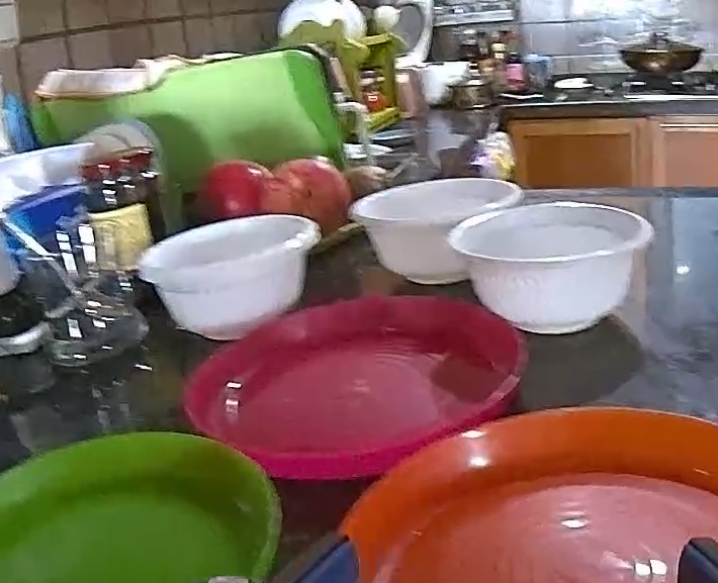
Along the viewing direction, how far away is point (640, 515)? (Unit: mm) Point (640, 515) sits about 276 millimetres away.
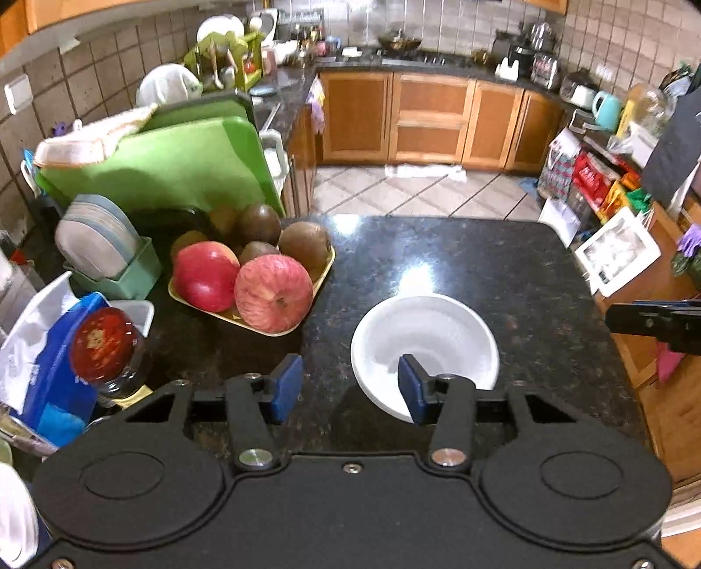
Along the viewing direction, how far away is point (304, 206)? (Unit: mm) Point (304, 206) sits about 1695 millimetres away.
